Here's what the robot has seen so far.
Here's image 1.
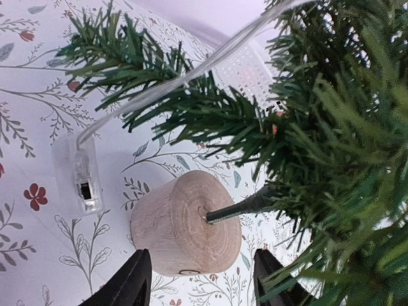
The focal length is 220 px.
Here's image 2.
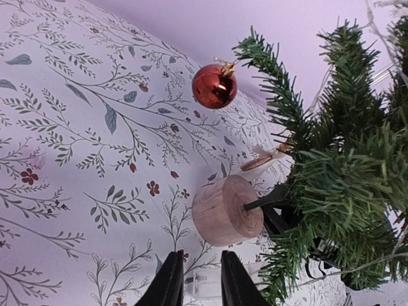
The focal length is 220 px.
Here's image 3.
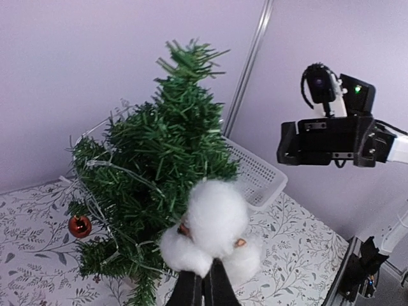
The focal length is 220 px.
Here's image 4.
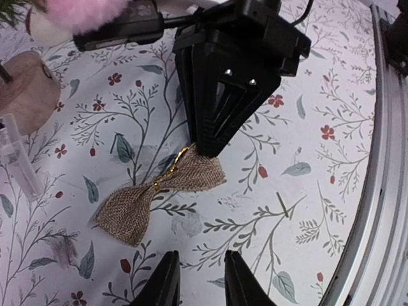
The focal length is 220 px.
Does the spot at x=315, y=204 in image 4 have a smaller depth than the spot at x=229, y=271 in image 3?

No

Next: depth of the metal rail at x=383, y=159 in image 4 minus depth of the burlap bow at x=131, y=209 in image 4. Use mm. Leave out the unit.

30

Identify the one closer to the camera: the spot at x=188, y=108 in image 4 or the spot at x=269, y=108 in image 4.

spot at x=188, y=108 in image 4

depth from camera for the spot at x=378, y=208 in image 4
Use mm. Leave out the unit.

163

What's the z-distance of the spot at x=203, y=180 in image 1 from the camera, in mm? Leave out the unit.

170

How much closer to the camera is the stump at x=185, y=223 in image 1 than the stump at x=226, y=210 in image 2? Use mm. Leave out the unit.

89

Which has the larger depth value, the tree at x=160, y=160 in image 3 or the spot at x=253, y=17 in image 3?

spot at x=253, y=17 in image 3

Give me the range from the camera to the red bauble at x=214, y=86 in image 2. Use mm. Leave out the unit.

193

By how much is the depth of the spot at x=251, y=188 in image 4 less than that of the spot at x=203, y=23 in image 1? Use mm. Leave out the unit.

314

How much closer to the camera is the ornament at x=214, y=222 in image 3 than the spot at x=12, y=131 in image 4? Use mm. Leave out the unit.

40

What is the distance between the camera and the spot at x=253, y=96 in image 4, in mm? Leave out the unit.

154

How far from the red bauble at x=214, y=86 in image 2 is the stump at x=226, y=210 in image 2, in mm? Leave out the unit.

127

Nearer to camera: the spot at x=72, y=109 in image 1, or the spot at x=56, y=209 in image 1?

spot at x=56, y=209 in image 1

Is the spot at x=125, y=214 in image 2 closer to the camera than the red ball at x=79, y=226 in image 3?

Yes

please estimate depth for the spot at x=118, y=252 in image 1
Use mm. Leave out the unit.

138

